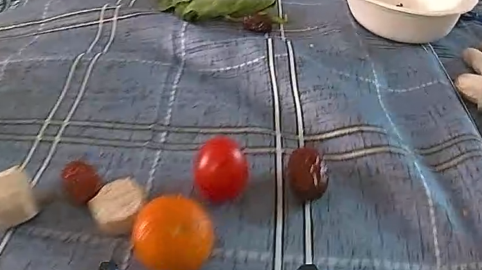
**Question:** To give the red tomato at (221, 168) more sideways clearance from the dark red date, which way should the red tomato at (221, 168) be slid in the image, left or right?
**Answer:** Left

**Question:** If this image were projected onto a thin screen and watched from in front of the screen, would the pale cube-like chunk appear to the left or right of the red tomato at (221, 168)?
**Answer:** Left

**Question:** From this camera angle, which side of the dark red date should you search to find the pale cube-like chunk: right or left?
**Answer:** Left

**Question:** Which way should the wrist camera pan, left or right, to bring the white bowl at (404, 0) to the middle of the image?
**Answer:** Right

